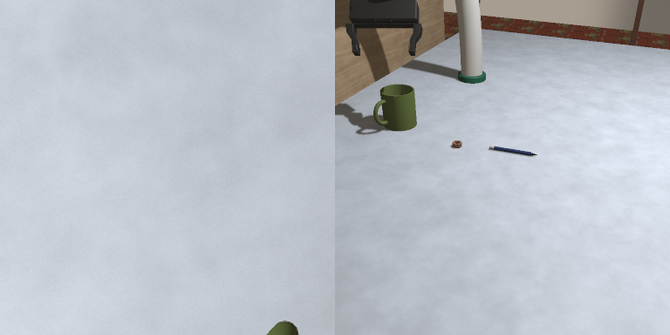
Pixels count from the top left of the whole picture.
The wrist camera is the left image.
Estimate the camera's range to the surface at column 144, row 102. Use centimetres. around 39.4 centimetres
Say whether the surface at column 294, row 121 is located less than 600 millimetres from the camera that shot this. yes
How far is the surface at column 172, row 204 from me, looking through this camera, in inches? around 14.9 inches
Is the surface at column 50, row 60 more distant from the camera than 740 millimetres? no
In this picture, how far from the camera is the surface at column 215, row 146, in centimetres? around 38.6 centimetres
